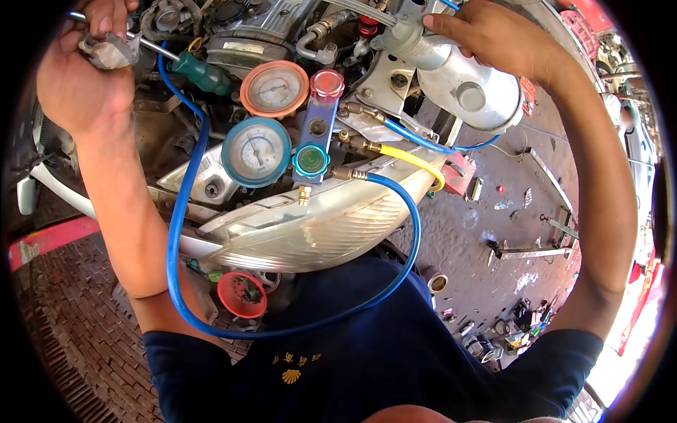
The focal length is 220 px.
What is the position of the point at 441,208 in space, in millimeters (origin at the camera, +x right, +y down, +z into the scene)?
(780, -22, 1486)

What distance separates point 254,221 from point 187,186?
11.6cm

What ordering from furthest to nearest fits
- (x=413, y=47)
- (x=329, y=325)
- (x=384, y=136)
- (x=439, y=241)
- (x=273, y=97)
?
1. (x=439, y=241)
2. (x=384, y=136)
3. (x=329, y=325)
4. (x=273, y=97)
5. (x=413, y=47)

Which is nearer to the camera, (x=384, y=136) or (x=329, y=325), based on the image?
(x=329, y=325)

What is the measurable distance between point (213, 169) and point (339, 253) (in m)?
0.24

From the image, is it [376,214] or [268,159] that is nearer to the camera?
[268,159]

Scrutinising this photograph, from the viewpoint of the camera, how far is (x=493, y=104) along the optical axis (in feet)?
0.76

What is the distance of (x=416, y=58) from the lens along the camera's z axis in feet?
0.64

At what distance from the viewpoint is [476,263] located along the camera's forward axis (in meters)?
1.61

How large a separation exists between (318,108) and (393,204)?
17.2cm

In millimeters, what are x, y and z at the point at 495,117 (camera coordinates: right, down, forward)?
(253, -149, 253)

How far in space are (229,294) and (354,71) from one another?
1515 millimetres

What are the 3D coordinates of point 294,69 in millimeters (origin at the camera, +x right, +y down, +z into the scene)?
(-51, -169, 214)

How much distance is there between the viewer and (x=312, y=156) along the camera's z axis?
0.20 metres

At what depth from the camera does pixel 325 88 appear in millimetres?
199

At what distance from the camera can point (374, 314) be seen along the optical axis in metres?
0.28

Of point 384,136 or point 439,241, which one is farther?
point 439,241

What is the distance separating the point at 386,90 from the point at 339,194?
0.556 feet

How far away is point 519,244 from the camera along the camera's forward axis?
5.034 feet

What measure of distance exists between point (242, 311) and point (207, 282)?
45.3cm

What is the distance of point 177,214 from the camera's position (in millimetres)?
143

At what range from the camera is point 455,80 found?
0.21 meters

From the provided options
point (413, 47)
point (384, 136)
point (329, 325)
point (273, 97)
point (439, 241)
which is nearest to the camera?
point (413, 47)
